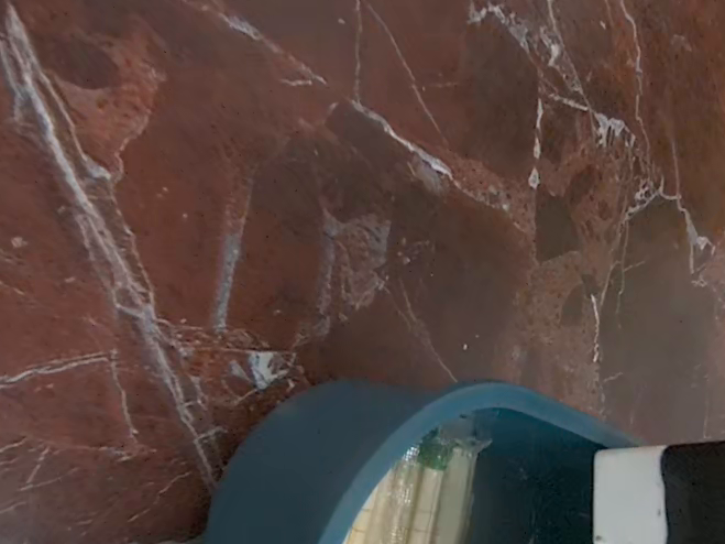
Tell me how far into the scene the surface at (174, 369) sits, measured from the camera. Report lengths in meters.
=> 0.189 meters
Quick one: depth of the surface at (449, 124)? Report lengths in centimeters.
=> 23.8 centimeters
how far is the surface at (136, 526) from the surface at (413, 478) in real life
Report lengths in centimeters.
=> 8.1 centimeters
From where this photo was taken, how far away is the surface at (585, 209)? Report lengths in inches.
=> 11.2 inches
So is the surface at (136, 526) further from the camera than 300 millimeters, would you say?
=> no
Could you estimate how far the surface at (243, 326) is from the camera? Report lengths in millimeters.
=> 200 millimeters
